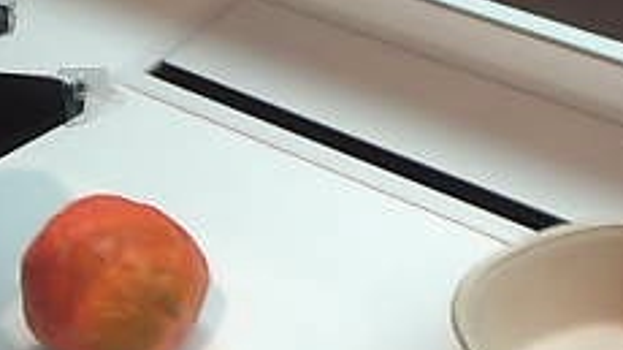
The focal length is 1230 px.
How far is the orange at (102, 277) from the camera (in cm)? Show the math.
Physical span ~ 7.2 cm
Opposite edges: (39, 235), (187, 334)
Apparent span = sqrt((187 - 39)**2 + (334 - 235)**2) = 178 px
Distance from the camera = focal length * physical span / apparent span = 1230 * 7.2 / 178 = 49.8 cm
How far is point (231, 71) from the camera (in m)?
0.70
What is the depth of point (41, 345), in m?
0.55
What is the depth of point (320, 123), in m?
0.67
